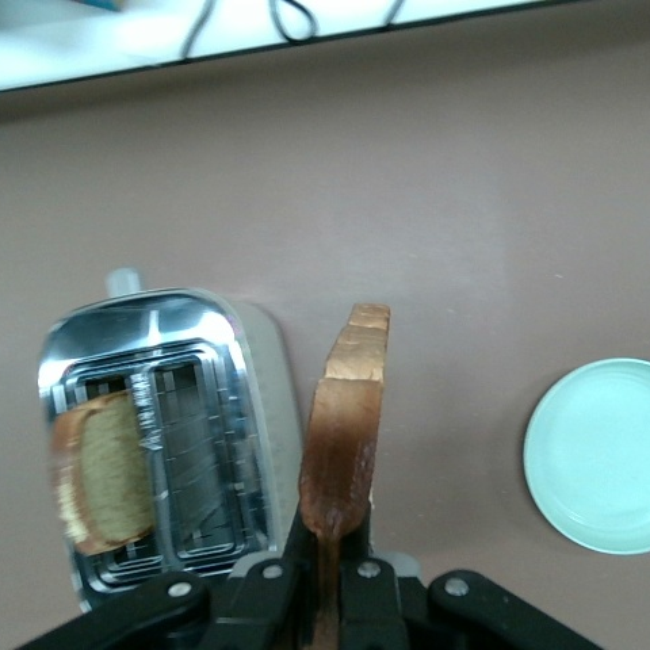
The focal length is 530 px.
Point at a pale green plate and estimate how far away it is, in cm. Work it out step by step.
Position in the image: (622, 446)
Opposite edges: (622, 359), (622, 553)
Span in the image = 553 - 359 = 194 px
True span ≈ 19.9 cm
Depth = focal length * true span / span in the image = 530 * 19.9 / 194 = 54.4 cm
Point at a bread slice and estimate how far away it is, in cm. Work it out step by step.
Position in the image: (98, 457)
Opposite edges: (85, 402), (115, 549)
Span in the image = sqrt((115 - 85)^2 + (549 - 402)^2) = 150 px
True span ≈ 10.1 cm
Depth = focal length * true span / span in the image = 530 * 10.1 / 150 = 35.7 cm
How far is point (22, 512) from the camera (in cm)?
56.1
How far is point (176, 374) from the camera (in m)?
0.389
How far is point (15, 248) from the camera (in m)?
0.568
